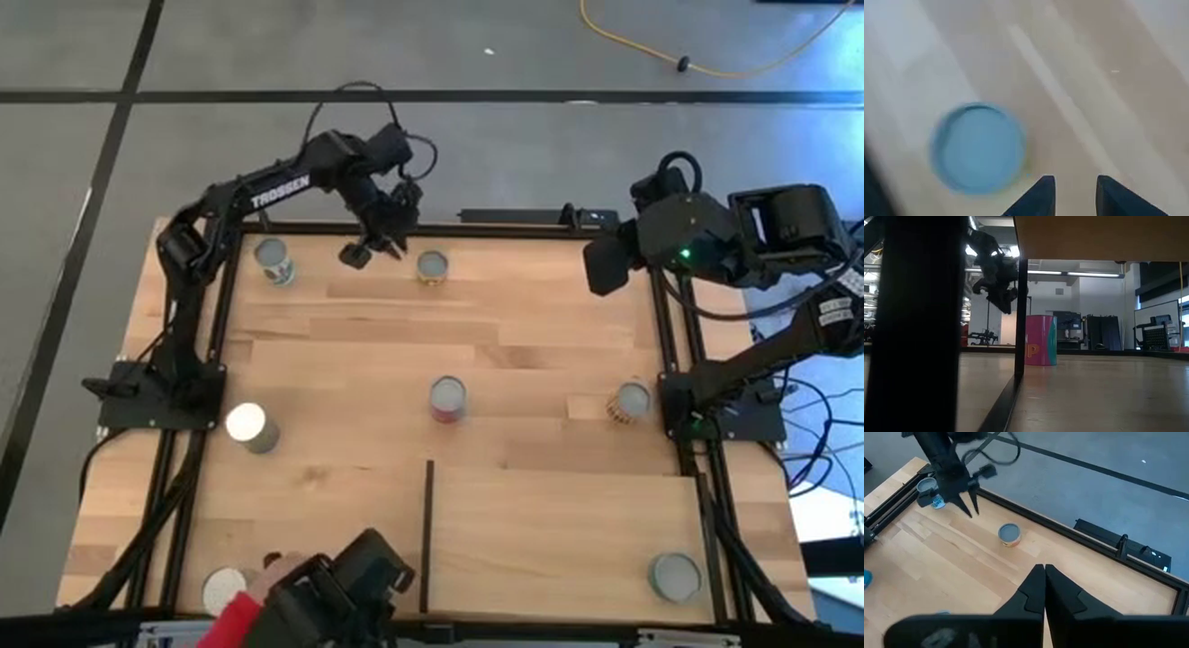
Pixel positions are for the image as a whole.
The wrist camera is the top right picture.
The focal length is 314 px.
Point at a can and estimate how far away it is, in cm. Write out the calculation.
Position in the image: (978, 148)
Endpoints: (930, 148), (1026, 148)
Apparent span = 1026 - 930 = 96 px
True span ≈ 6.6 cm
Distance = focal length * true span / apparent span = 314 * 6.6 / 96 = 21.6 cm
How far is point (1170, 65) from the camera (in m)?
0.241
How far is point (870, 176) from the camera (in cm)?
24.2
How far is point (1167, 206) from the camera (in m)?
0.228
